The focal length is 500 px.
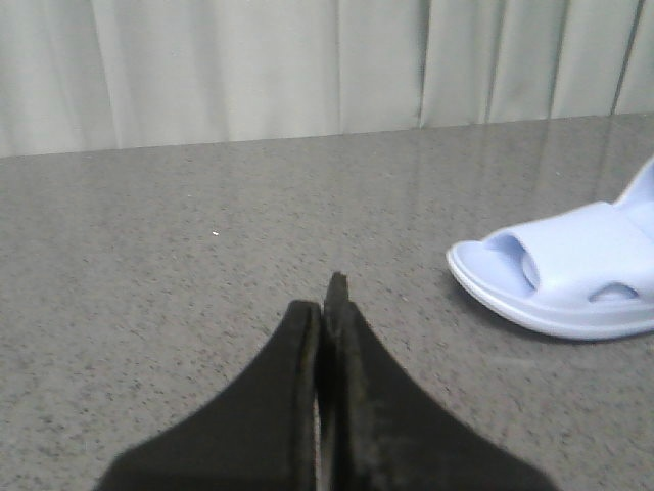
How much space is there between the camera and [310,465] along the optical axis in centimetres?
6.9

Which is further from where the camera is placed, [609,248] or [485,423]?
[609,248]

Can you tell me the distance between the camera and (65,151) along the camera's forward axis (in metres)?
0.718

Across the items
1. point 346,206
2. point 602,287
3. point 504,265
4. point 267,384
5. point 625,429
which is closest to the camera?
point 267,384

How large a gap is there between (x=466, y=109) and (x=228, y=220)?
407 millimetres

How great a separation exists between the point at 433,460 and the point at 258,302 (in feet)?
1.072

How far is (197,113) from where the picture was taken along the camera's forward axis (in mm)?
706

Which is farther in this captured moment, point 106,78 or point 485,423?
point 106,78

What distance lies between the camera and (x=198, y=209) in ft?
1.741

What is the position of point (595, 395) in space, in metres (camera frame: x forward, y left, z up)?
(0.288, -0.152, -0.098)

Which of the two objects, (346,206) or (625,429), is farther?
(346,206)

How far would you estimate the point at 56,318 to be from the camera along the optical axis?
37.8 centimetres

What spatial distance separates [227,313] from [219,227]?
0.140 meters

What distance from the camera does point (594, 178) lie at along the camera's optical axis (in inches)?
21.45

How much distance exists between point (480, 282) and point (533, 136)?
0.412 meters

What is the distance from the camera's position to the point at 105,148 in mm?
719

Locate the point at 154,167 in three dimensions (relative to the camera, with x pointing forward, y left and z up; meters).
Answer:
(0.647, 0.223, 0.071)

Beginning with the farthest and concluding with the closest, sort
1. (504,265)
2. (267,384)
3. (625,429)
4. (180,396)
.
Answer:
1. (504,265)
2. (180,396)
3. (625,429)
4. (267,384)

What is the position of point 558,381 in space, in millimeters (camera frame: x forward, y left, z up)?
(298, -136, -93)

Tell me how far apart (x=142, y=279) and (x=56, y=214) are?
191 mm

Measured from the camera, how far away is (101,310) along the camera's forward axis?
384 mm

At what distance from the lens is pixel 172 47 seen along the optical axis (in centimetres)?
66.4

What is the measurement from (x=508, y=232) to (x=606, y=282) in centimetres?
7.1
